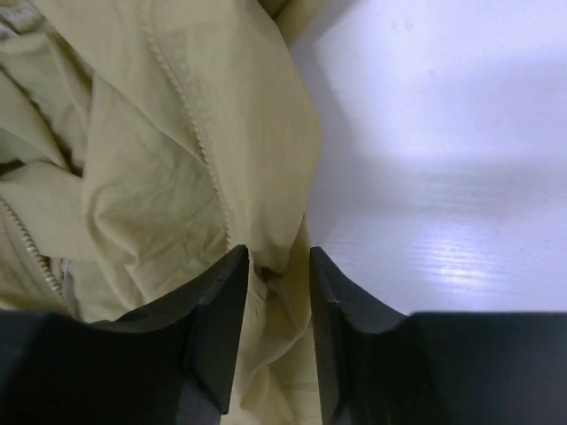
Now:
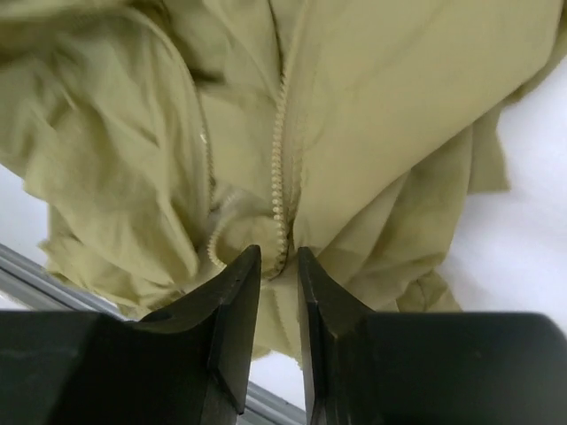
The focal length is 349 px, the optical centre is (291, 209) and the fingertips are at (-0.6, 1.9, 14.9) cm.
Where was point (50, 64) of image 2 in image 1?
out of view
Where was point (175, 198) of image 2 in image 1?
[7, 292]
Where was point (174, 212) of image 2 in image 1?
[16, 304]
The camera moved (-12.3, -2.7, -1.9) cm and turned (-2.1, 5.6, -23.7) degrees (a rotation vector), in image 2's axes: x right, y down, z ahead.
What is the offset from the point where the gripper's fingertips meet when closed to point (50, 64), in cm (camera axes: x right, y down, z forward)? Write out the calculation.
Same point in image 1: out of view, so can't triangulate
Depth by eye ≈ 22.0 cm
Right of the camera ≈ -15.5 cm
Down from the camera ≈ -9.3 cm
From the fingertips = (right, down, depth) - fingertips = (-15.5, -9.3, 22.0) - (-0.6, 1.9, 14.9) = (-14.9, -11.2, 7.1) cm
If I closed now, would that point be between the fingertips? no
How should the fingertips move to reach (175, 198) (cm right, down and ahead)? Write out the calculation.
Same point in image 1: (7, 292)
Lens distortion: small
Without the rotation = (7, 292) rotated by (2.1, -5.6, 23.7) degrees = (-62, 147)
Disparity in x = -62 - 175 = -237 px
Pixels from centre = -62 - 291 = -353 px
Depth = (focal length * move right - pixels from centre * move ahead) / disparity = (349 * (-12.3) - (-353) * (-1.9)) / (-237) = (-4292.7 - 670.7) / (-237) = -4963.4 / (-237) = 20.9 cm
Right of the camera = (x - centre x) * depth / focal length = (175 - 291) * 20.9 / 349 = -6.9 cm
Down from the camera = (y - centre y) * depth / focal length = (198 - 209) * 20.9 / 349 = -0.7 cm
From the fingertips = (right, down, depth) - fingertips = (-6.9, -0.7, 20.9) - (-0.6, 1.9, 14.9) = (-6.3, -2.6, 6.0) cm
If I closed now, would that point be between the fingertips? no
